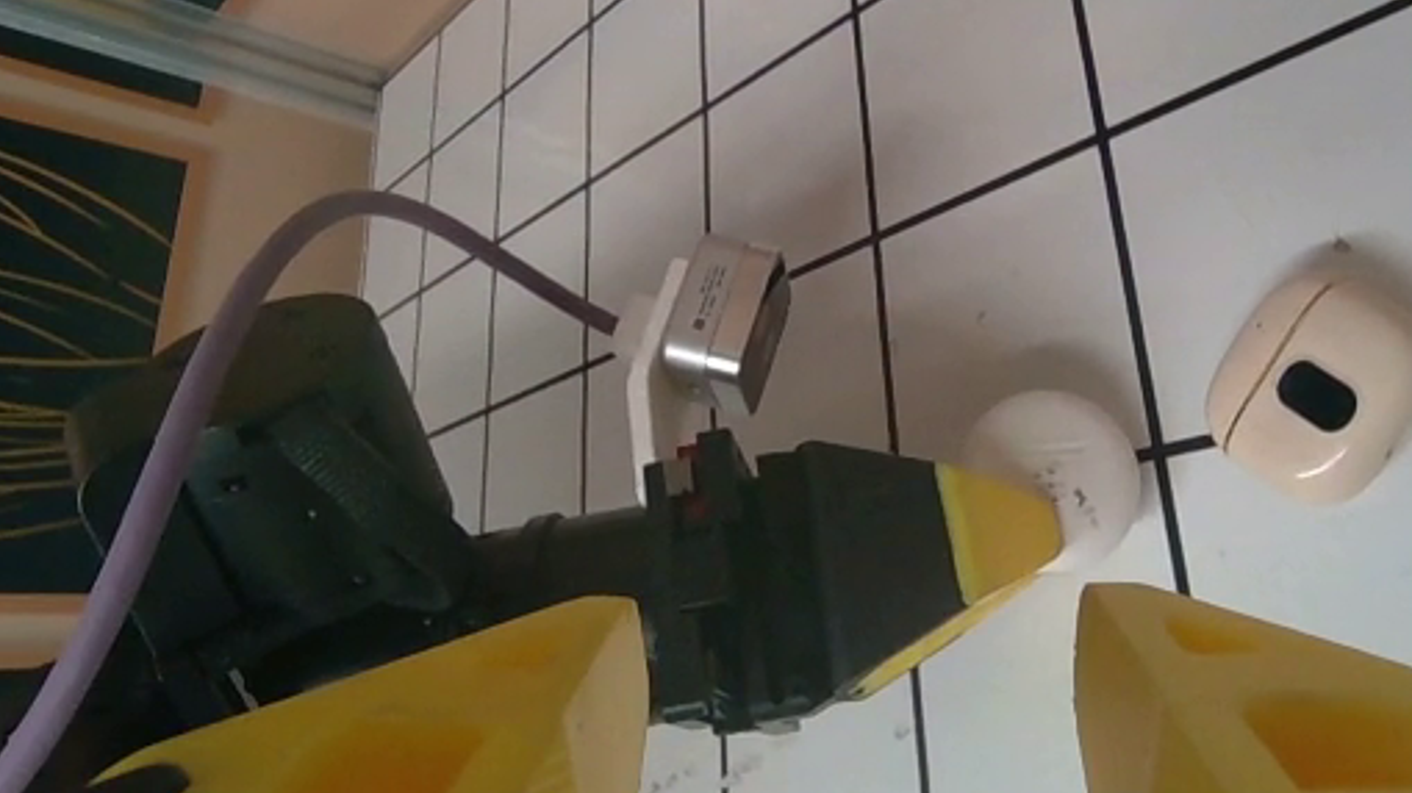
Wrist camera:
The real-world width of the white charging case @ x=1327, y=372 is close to 0.04 meters.
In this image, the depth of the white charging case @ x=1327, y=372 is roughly 0.26 meters.
